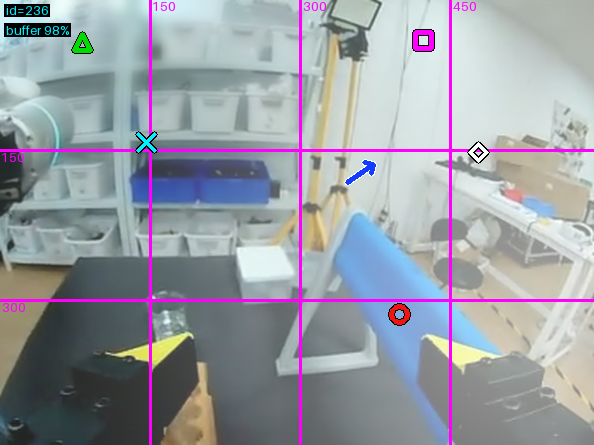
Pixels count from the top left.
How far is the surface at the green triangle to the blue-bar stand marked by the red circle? Roughly 2.08 m
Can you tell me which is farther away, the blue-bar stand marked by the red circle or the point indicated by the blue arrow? The point indicated by the blue arrow
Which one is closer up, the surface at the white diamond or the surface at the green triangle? The surface at the green triangle
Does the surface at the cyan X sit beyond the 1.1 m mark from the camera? Yes
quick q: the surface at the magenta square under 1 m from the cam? No
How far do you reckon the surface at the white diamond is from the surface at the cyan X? Roughly 3.06 m
